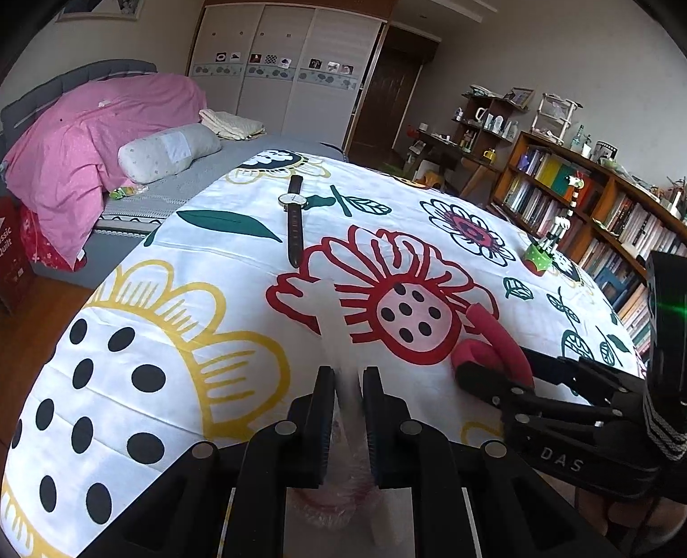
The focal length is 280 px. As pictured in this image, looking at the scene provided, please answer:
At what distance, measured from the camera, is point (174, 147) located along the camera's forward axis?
1035mm

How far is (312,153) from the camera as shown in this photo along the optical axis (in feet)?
5.816

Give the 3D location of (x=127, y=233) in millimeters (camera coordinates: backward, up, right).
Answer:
(-781, 185, -791)

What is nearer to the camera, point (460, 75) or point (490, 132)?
point (490, 132)

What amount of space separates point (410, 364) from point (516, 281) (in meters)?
0.224

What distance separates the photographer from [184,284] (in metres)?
0.167

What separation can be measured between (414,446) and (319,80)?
11.854 feet

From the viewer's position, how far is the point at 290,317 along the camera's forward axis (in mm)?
170

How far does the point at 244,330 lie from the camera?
6.06 inches

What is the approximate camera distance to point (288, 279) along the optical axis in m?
0.196

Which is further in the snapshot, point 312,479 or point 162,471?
point 162,471

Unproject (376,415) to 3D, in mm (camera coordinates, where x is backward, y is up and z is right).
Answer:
(-84, -45, 11)

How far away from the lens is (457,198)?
46.8 cm

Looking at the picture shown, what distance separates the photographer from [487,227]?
1.337 ft

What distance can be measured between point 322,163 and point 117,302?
368mm

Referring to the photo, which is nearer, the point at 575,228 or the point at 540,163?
the point at 575,228

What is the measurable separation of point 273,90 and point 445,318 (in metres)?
3.581

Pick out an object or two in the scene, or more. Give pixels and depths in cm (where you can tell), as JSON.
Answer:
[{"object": "wristwatch", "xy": [295, 220], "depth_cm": 23.3}, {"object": "flowered bedspread", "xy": [178, 345], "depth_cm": 13.3}, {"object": "pink foam rope", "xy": [492, 341]}]
